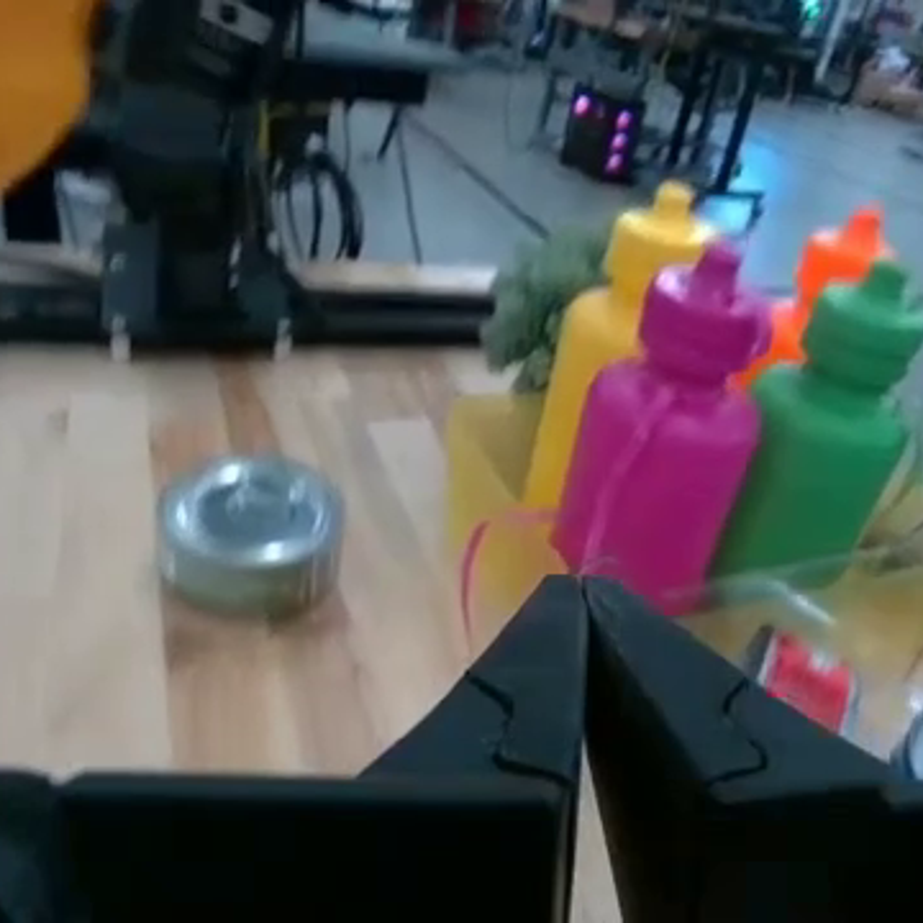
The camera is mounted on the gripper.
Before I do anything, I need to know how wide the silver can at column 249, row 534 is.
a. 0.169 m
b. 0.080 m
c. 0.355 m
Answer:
b. 0.080 m
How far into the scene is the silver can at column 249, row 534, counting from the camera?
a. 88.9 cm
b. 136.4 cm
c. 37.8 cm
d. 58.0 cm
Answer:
c. 37.8 cm
